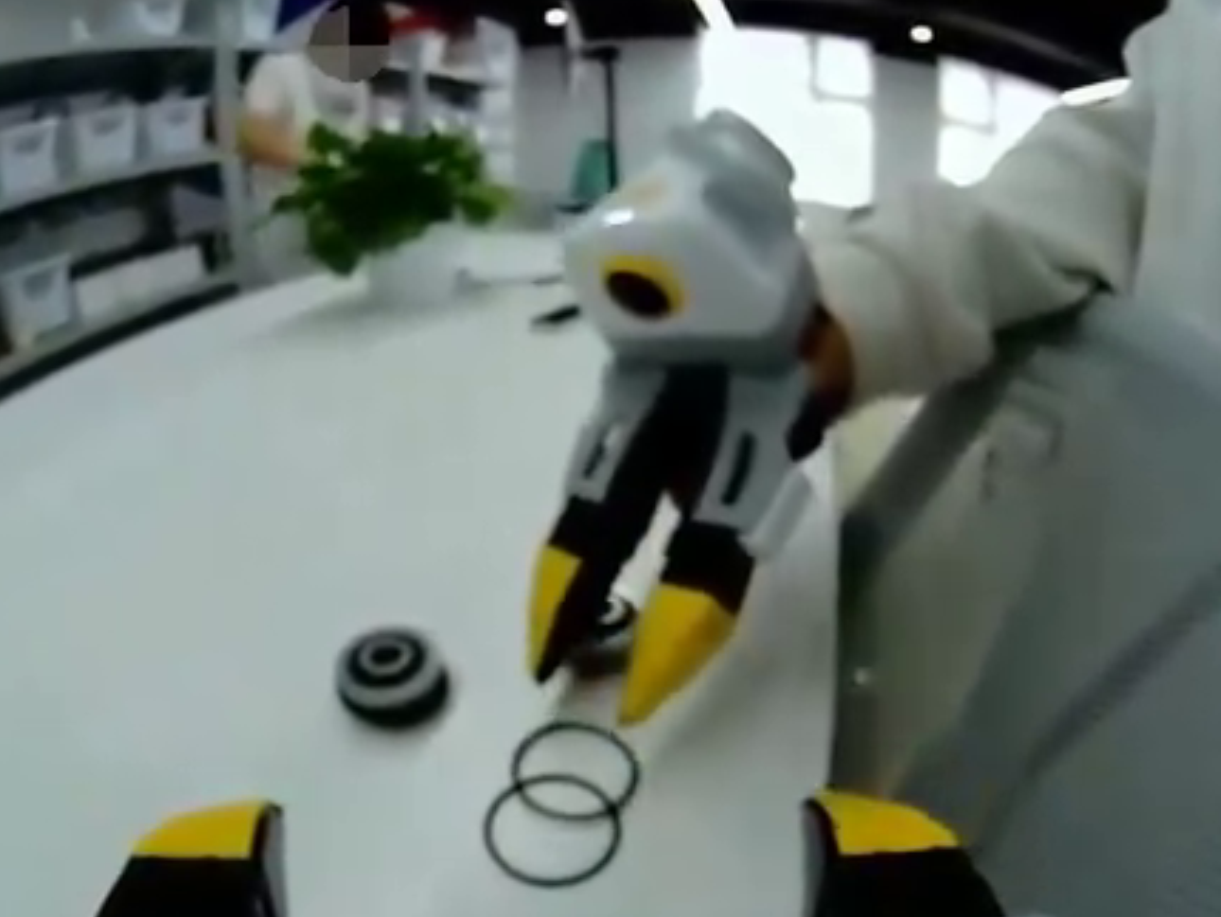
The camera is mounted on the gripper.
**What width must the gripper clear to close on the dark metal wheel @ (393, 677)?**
Close to 4.4 cm.

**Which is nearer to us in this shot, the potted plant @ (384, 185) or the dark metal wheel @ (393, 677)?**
The closer one is the dark metal wheel.

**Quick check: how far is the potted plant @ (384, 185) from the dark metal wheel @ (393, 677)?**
Approximately 76.0 cm.

